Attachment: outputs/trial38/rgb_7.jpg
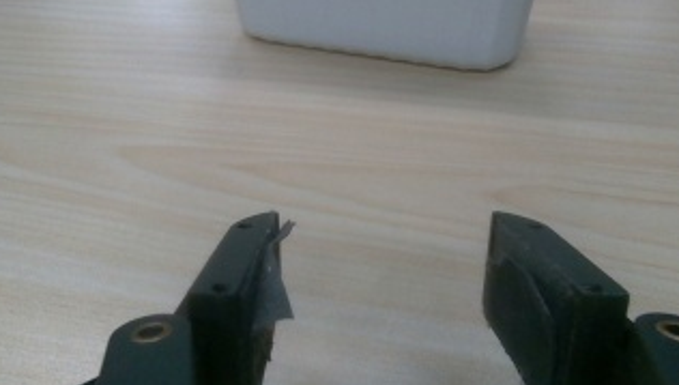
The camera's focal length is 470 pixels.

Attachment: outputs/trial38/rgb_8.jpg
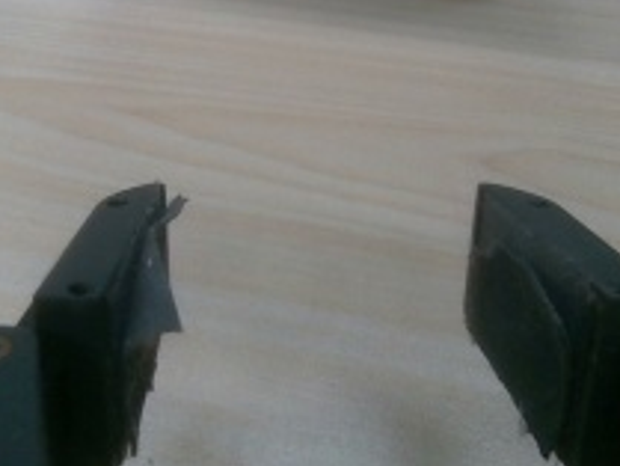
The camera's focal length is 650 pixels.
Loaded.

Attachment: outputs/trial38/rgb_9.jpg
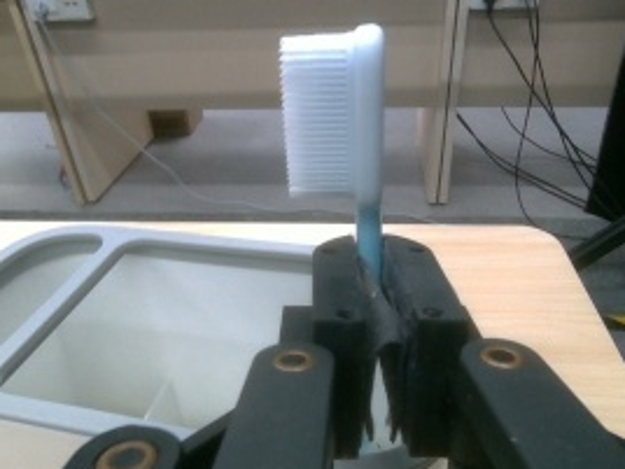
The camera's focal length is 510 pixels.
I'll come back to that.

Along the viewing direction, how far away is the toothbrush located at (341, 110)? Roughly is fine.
roughly 4 in
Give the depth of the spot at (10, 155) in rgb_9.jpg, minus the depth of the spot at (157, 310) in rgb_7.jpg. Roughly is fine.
77 in
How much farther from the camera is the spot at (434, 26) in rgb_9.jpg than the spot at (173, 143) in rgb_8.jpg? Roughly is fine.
46 in
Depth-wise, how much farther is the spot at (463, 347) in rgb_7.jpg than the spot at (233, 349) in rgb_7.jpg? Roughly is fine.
roughly 2 in
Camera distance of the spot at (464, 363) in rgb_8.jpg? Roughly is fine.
roughly 5 in
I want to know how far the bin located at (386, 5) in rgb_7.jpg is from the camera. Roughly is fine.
roughly 8 in
